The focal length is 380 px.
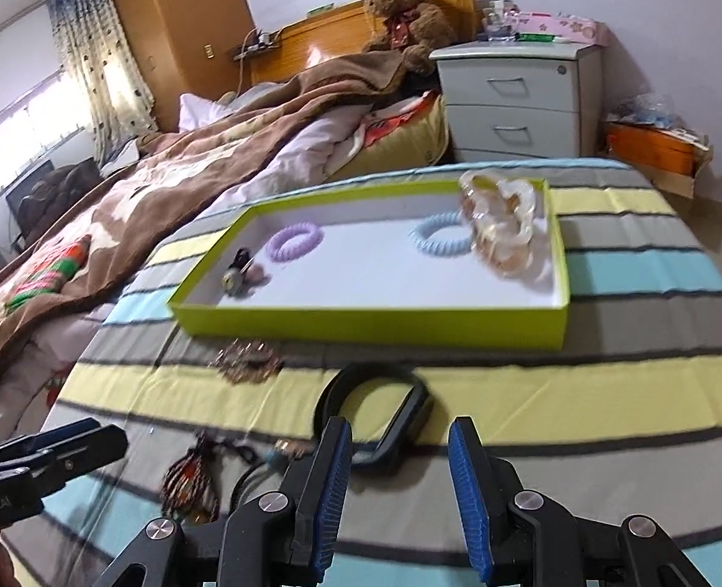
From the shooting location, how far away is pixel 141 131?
2.238 metres

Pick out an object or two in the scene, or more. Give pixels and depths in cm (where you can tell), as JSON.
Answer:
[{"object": "black band", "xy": [375, 414]}, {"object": "teddy bear", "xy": [406, 10], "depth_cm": 98.8}, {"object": "grey bedside cabinet", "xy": [515, 103], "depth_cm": 84.0}]

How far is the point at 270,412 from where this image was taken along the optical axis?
0.208 metres

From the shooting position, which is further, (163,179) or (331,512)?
(163,179)

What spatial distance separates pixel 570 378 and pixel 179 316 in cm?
26.8

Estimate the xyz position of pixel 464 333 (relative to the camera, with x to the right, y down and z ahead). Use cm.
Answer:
(5.4, 2.1, 19.5)

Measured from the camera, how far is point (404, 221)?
0.323m

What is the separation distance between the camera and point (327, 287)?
0.918ft

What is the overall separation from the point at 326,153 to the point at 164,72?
182.5 cm

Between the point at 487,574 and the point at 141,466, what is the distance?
0.228 m

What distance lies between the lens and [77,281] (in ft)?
2.190

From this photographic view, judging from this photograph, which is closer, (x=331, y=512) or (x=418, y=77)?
(x=331, y=512)

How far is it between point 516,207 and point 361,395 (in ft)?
0.525

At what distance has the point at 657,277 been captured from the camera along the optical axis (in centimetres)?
20.0

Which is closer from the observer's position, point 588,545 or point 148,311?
point 588,545

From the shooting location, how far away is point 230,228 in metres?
0.345

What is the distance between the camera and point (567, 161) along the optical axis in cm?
35.4

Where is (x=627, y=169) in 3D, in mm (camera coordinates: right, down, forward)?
(278, -142, 320)
